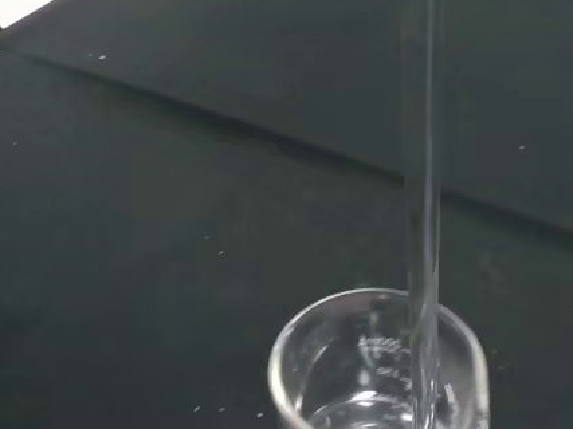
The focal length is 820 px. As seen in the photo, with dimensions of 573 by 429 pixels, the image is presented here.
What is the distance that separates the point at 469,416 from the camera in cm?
24.8

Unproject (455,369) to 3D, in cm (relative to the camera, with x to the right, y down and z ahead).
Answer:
(5.6, 5.1, 26.7)

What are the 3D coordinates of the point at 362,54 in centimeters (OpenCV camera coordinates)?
(5.4, -11.3, 57.9)

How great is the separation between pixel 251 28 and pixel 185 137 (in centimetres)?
13.8

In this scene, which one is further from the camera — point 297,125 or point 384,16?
point 384,16

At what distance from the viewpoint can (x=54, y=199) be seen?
477mm

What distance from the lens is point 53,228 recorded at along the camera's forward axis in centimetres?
45.8

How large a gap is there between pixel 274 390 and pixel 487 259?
0.677ft

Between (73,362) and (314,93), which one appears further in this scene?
(314,93)

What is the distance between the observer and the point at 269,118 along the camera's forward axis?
52.6 centimetres

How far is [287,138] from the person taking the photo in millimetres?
509

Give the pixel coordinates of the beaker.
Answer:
(379,428)

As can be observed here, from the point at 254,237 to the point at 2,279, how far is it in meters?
0.13

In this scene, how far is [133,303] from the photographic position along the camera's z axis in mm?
413

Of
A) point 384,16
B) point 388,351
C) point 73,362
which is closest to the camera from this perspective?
point 388,351

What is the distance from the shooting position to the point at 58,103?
21.65 inches

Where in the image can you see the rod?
[422, 199]

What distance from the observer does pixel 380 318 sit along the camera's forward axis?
28.4 cm

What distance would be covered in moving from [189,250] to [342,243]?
82 millimetres
